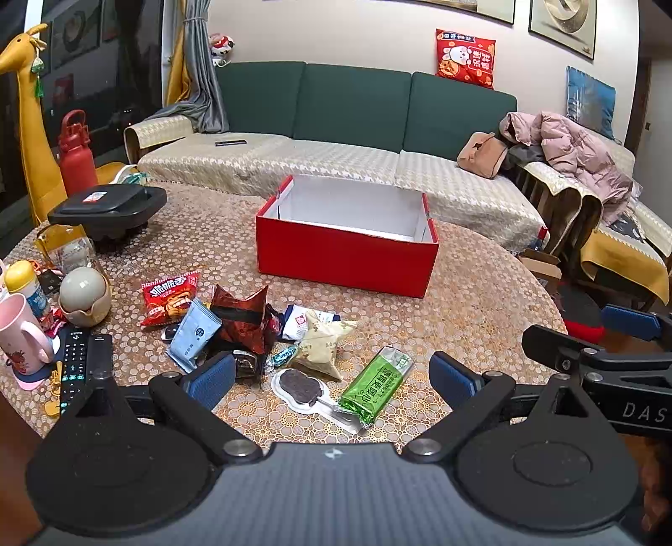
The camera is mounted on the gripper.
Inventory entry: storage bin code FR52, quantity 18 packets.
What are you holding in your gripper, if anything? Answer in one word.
Nothing
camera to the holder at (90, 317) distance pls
I'd estimate 34.9 cm.
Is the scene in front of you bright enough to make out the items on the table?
Yes, the room is well lit and the items on the table are easy to see.
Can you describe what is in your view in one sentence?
A living-room table with a patterned cover holds an open box, a pile of packaged snacks and household items, with a green-backed sofa behind it and my gripper in the foreground.
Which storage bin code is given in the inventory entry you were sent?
The storage bin code is FR52.
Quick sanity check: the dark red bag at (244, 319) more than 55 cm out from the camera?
no
